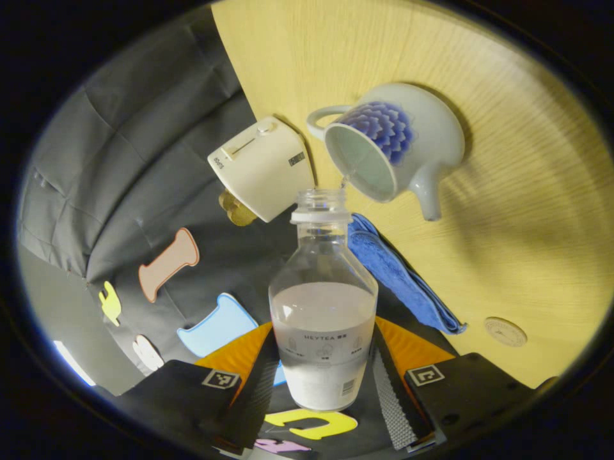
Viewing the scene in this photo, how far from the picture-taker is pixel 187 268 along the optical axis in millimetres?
548

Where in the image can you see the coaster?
(505, 331)

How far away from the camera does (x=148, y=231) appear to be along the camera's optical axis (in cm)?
59.4

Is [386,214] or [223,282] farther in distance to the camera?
[223,282]

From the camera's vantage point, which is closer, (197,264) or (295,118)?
(295,118)

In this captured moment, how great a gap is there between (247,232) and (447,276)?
48.9cm

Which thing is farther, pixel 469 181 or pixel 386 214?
pixel 386 214

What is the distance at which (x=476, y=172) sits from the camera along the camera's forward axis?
0.111 m

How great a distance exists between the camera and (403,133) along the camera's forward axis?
89 millimetres

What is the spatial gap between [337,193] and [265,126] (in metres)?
0.278

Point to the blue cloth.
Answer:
(400, 275)

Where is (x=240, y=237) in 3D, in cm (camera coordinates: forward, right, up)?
(55.1, -18.6, -2.3)

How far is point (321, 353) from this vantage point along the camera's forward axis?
9.0cm

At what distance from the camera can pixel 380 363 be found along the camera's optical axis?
0.082 meters

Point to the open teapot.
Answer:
(394, 144)

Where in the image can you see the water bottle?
(322, 319)

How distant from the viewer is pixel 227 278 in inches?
20.74

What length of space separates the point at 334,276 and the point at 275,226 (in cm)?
46.1

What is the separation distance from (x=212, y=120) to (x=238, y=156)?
11.03 inches

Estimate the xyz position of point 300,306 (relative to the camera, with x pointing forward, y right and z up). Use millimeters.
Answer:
(94, -3, -43)

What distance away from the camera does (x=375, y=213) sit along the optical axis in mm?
342

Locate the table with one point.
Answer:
[535,243]
